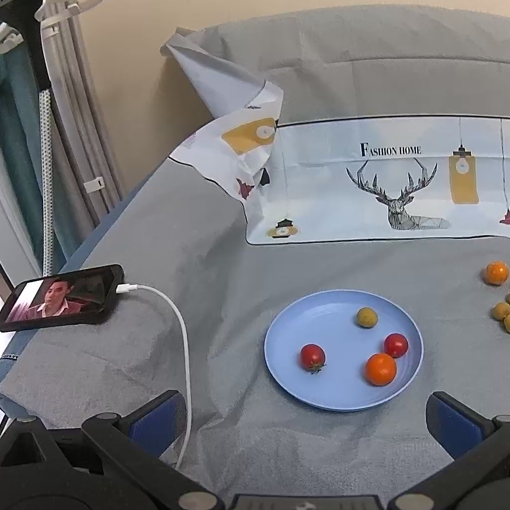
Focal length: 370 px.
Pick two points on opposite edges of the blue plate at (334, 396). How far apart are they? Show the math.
Real size ≈ 19.6 cm
Opposite edges: (263, 350), (423, 350)
Size in the image = 423 − 263 = 160 px
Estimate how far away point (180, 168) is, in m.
0.54
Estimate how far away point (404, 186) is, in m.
0.73
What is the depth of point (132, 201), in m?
0.47
